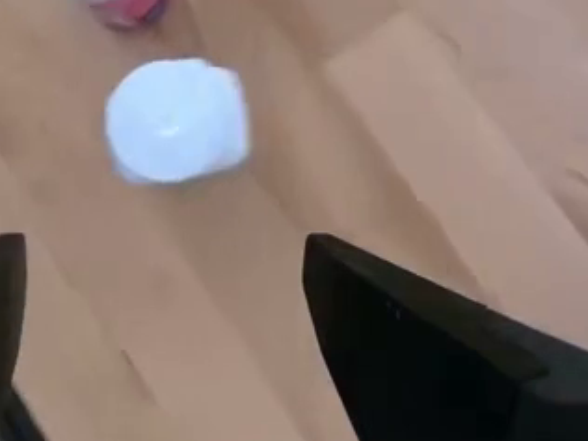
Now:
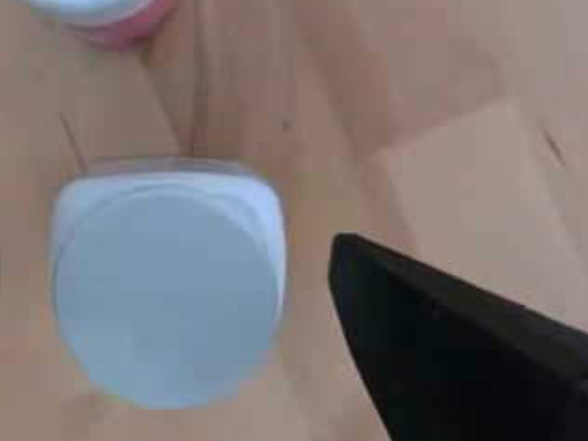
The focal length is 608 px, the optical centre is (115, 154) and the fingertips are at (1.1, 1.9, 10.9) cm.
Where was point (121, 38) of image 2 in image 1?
[133, 15]
